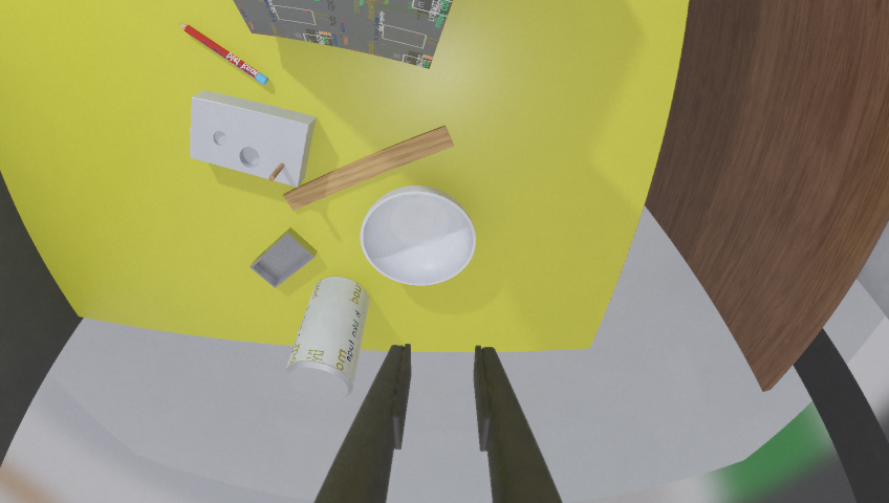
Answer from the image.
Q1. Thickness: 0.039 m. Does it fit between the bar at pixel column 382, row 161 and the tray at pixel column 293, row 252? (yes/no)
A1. no

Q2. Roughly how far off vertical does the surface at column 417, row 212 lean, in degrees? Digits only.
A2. 90

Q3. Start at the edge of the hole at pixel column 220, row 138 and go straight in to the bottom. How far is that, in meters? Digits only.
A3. 0.003

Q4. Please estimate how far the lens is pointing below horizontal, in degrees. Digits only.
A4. 52

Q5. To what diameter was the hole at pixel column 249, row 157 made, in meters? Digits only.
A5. 0.021

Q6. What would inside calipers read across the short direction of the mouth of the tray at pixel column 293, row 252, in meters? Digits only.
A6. 0.033

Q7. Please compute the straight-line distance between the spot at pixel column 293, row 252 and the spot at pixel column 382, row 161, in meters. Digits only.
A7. 0.146

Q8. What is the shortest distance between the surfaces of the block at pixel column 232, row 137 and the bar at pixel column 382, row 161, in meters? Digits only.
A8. 0.006

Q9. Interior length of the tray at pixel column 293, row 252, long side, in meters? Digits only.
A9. 0.070

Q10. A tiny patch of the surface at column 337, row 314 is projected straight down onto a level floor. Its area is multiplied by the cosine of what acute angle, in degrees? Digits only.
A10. 90

